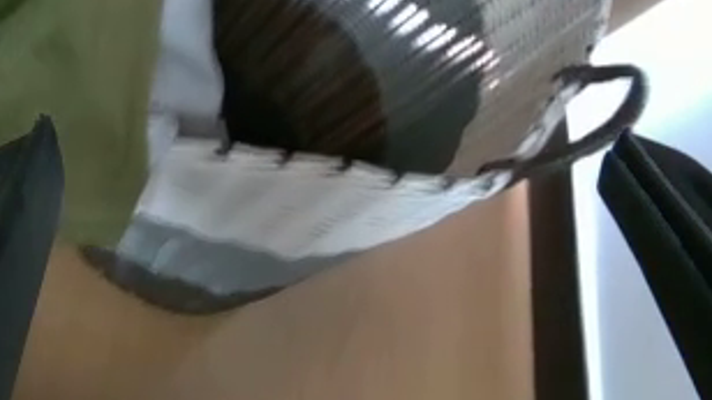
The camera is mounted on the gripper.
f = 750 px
Q: what is distance of the spot at (659, 354) to the camera
Answer in centimetres.
A: 89.3
Q: what is distance of the spot at (669, 116) to the camera
Answer in centimetres.
A: 96.9
Q: what is distance of the spot at (394, 345) to the camera
Answer in centimetres.
A: 92.2
Q: what is distance of the spot at (597, 223) to the camera
Answer in centimetres.
A: 102.0
Q: How far apart are the spot at (394, 345) and the spot at (659, 354) in real space, point to point? Answer in centimetres.
A: 30.3
Q: Estimate how far the spot at (597, 223) lies from the spot at (669, 116) in the physical scene. Answer in centimetres.
A: 16.1
